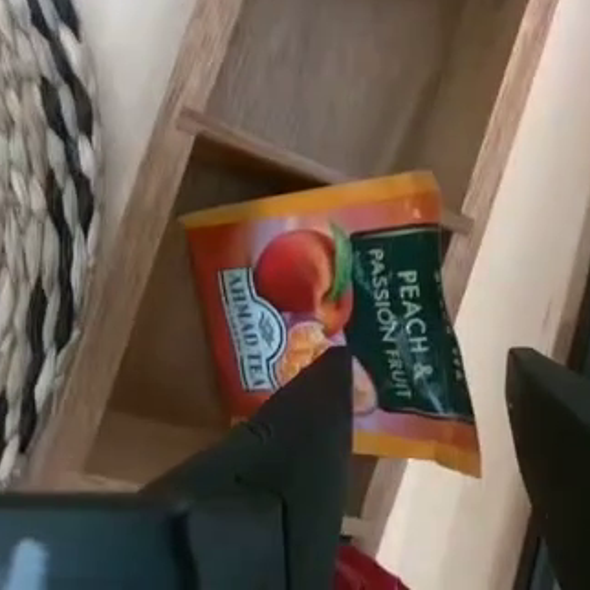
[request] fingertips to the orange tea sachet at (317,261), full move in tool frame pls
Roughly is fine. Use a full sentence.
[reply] Seen from the gripper's frame, the fingertips reach the orange tea sachet by moving 2cm to the left, 1cm up and 4cm forward.
